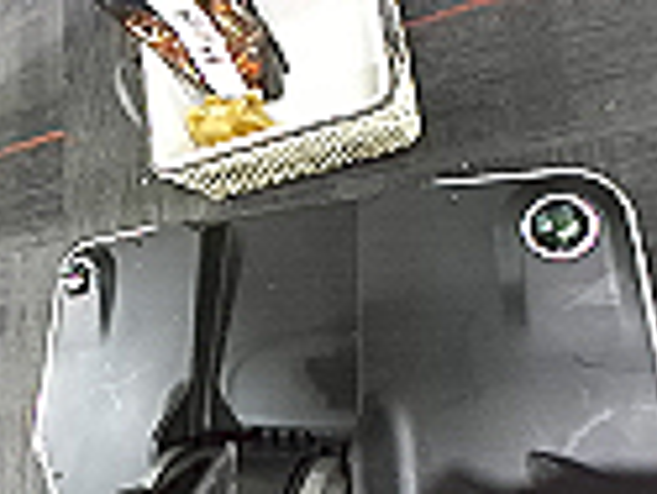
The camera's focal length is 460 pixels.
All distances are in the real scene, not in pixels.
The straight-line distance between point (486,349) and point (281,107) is 0.571 m.
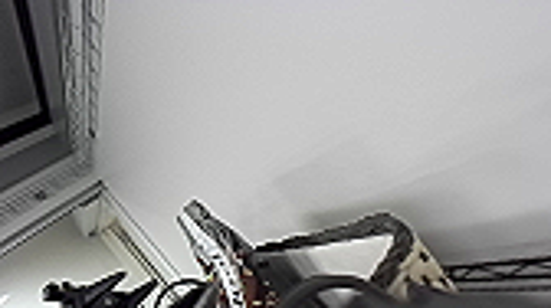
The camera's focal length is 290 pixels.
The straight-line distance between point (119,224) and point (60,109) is 1.810 m.
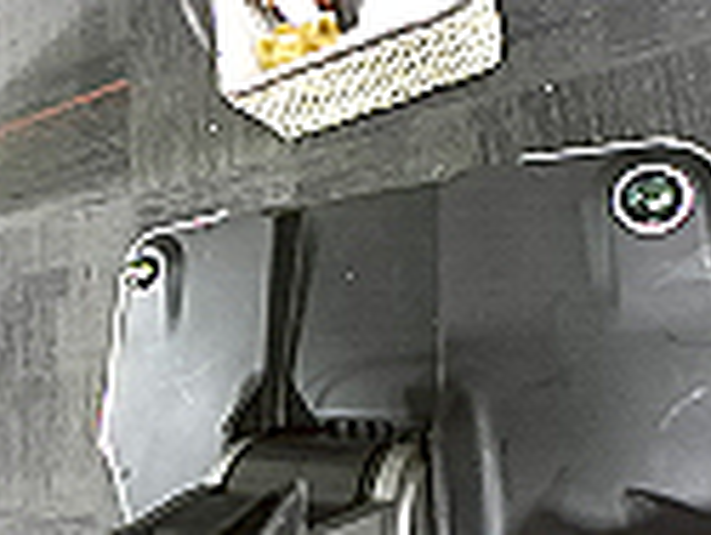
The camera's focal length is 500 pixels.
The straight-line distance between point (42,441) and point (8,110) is 0.793 m.
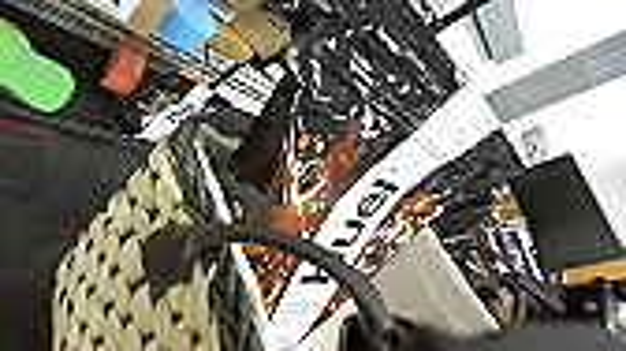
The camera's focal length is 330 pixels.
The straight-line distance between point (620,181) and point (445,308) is 4.075 m.
